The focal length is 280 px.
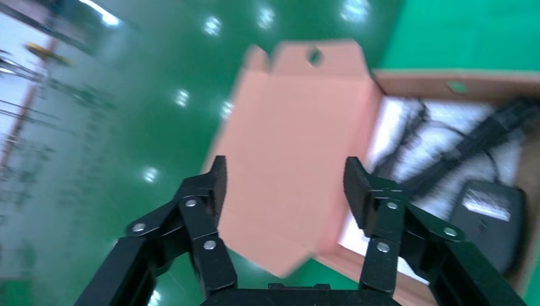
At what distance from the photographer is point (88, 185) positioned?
0.874 m

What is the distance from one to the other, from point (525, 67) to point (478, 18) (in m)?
0.079

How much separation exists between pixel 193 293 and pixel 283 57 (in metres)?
0.424

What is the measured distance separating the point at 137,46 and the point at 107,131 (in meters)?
0.289

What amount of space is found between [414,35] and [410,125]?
12.2cm

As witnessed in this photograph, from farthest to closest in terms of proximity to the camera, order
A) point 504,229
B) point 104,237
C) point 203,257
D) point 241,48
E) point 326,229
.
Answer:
point 104,237 → point 241,48 → point 326,229 → point 504,229 → point 203,257

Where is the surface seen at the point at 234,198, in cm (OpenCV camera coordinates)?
(-5.3, 6.2, 40.5)

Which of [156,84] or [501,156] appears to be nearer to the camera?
[501,156]

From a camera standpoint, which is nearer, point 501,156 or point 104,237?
point 501,156

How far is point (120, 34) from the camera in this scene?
3.332 ft

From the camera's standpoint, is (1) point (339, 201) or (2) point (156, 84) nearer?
(1) point (339, 201)

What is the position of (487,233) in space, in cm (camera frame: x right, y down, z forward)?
(19.3, 6.8, 24.4)

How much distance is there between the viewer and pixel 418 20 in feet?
1.164

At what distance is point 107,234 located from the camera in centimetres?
72.8

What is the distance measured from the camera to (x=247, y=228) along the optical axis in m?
0.382

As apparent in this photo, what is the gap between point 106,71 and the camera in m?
1.012

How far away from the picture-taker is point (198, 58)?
64.9 cm

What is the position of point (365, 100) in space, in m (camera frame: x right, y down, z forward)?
(0.112, -0.066, 0.327)

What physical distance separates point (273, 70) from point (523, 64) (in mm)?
288

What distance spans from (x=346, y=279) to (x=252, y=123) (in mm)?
243

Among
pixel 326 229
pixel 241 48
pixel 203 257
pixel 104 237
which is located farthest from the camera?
pixel 104 237

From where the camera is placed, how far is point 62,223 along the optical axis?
0.939m

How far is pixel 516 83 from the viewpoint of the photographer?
25.0cm
